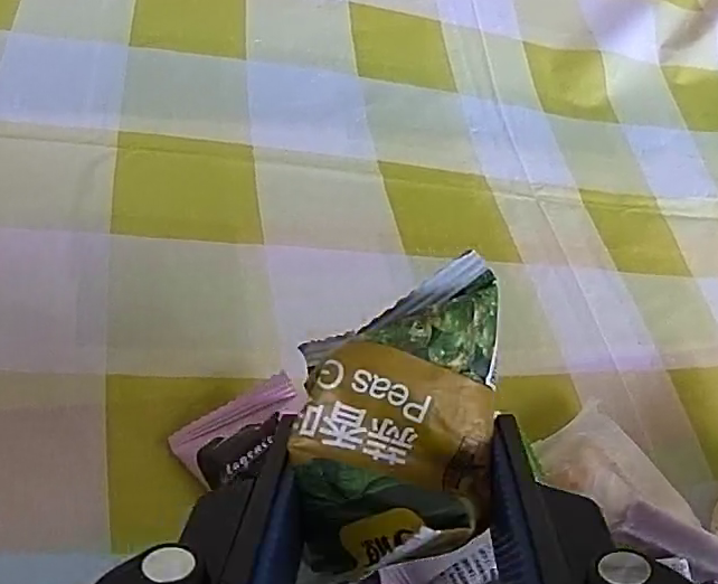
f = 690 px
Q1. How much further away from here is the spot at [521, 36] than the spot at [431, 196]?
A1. 9.4 cm

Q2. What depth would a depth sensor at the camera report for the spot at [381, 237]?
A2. 27.5 cm

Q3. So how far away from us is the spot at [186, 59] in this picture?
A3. 29.7 cm

